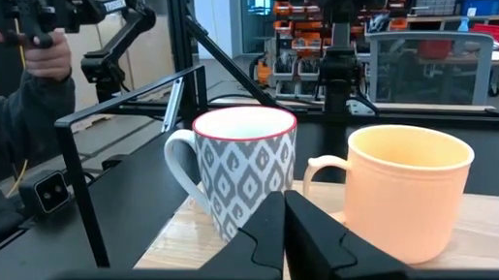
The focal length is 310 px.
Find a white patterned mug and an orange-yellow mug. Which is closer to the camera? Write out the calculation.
White patterned mug: pixel (240, 140), depth ≈ 21.7 cm
Orange-yellow mug: pixel (427, 157), depth ≈ 25.4 cm
Comparison: 21.7 < 25.4
Closer: white patterned mug
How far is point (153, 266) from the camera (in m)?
0.252
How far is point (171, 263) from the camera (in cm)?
25.6
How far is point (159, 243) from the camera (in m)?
0.278
